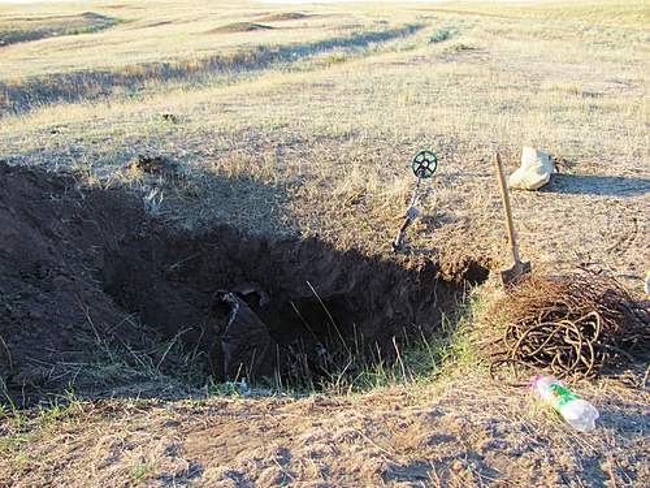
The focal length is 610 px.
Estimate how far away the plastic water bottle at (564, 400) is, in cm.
318.9
